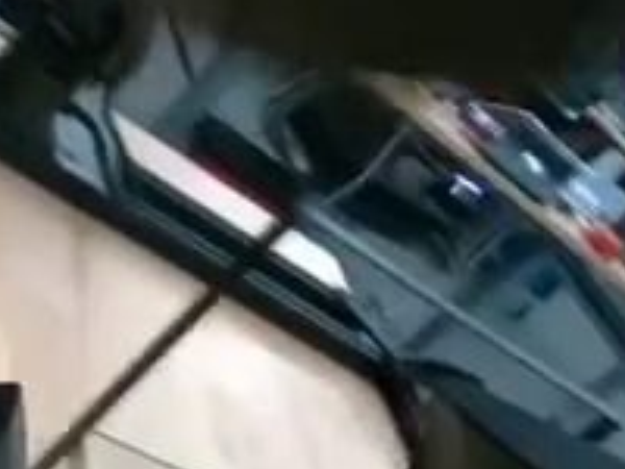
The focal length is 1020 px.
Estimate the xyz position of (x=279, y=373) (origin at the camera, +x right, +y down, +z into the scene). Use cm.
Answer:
(-2.5, 9.6, 70.1)

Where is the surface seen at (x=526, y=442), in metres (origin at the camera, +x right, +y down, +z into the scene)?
(0.018, 0.018, 0.092)

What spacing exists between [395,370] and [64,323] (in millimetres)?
340

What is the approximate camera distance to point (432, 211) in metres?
3.336

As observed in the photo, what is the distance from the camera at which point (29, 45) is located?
598mm

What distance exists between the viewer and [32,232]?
585 millimetres

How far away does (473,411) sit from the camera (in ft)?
0.324

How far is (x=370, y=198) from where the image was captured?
314.5 centimetres

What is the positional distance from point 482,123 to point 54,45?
7.687 feet

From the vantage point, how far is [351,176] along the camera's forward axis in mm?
2945

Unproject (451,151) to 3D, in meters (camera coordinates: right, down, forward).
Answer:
(0.328, -0.205, 2.617)

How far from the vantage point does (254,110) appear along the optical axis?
125.96 inches

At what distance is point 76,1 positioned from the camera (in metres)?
0.574

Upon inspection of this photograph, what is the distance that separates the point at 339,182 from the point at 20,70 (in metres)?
2.361

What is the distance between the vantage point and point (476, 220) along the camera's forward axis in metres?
3.418

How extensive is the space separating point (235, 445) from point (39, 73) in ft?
0.829
